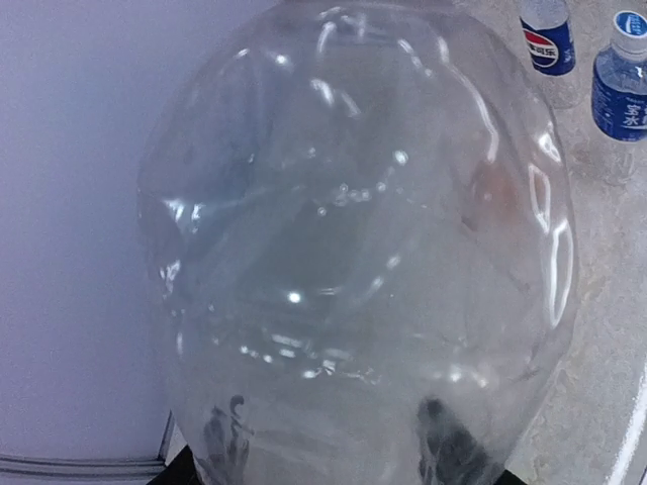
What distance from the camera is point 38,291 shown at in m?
0.426

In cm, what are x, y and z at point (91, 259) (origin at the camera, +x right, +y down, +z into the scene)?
(-37.7, 2.6, 49.3)

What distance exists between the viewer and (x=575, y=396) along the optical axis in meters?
0.269

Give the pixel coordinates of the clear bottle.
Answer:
(354, 263)

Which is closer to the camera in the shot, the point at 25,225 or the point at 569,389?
the point at 569,389

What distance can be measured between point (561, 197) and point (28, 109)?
2.383 feet

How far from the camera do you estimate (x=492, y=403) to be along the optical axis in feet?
1.021

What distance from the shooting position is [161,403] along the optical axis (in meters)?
0.620

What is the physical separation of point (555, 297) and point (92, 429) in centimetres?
75.5

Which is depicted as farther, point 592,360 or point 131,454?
point 131,454

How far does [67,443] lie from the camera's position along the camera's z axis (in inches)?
18.02

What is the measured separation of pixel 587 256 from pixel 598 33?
1.116ft

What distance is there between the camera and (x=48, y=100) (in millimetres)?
396

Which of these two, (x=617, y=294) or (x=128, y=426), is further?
(x=128, y=426)

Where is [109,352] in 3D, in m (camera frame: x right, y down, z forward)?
(-0.377, 0.191, 0.529)

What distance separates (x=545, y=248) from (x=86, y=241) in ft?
2.093

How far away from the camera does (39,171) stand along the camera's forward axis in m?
0.408

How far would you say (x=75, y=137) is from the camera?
0.444m
